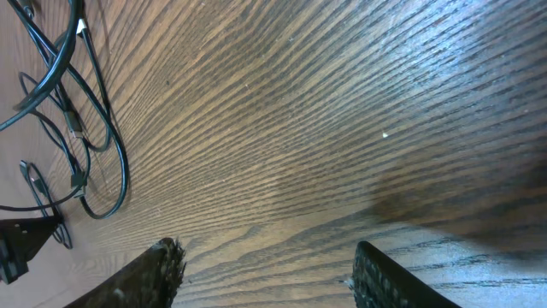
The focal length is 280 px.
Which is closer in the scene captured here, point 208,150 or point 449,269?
point 449,269

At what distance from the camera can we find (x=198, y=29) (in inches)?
5.30

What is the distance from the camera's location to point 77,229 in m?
0.45

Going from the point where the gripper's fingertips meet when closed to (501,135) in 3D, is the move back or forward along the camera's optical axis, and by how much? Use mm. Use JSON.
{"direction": "back", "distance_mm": 18}

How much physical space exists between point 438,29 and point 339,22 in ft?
0.10

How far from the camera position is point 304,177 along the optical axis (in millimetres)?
124

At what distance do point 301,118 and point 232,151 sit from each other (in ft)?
0.16

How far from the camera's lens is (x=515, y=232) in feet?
0.27

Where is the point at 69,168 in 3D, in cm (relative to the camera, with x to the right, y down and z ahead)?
(-26.0, 2.1, 35.5)

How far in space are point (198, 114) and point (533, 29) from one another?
0.14 m

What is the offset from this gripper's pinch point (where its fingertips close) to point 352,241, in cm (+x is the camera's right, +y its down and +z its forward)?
(3.5, 0.3, 2.4)

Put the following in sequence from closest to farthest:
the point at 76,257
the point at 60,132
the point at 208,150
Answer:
1. the point at 208,150
2. the point at 60,132
3. the point at 76,257

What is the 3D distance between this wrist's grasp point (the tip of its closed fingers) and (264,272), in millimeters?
80

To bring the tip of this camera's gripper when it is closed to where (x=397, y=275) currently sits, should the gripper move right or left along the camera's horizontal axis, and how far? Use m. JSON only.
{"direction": "right", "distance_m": 0.032}

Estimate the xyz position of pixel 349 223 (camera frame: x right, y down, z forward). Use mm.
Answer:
(33, 30, 117)

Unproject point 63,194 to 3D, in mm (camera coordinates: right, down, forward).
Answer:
(-324, 65, 429)

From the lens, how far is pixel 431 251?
0.325ft

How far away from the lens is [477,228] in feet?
0.29

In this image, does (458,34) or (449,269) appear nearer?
(458,34)

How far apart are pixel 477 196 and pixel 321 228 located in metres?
0.06

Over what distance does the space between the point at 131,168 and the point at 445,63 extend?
0.772ft

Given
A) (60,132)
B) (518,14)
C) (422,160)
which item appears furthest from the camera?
(60,132)

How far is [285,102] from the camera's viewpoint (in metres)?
0.12

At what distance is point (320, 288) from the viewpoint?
0.14 metres

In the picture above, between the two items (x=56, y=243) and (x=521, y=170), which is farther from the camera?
(x=56, y=243)

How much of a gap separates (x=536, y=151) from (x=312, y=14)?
78 millimetres

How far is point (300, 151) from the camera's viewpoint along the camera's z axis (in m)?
0.12
